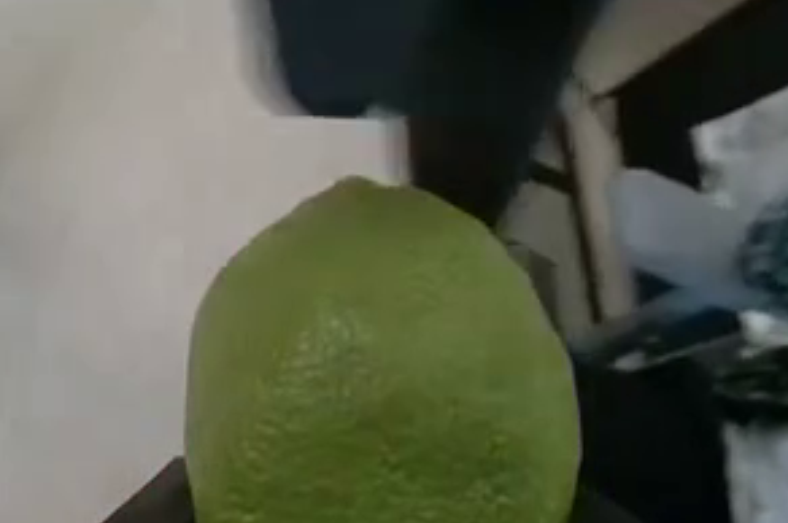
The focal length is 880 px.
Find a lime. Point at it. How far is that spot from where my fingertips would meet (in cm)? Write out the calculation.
Where the fingertips would meet: pixel (356, 502), depth ≈ 11.0 cm
Lime: pixel (384, 456), depth ≈ 7.6 cm
Forward = object depth - fingertip depth = 7.6 - 11.0 = -3.4 cm
Right of the fingertips ≈ -0.1 cm
Down from the fingertips ≈ -1.0 cm
Total distance = sqrt(forward^2 + right^2 + down^2) = sqrt((-3.4)^2 + (-0.1)^2 + (-1.0)^2) = 3.5 cm
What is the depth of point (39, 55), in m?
0.296
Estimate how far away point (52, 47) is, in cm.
30.0
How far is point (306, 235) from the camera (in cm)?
8.6
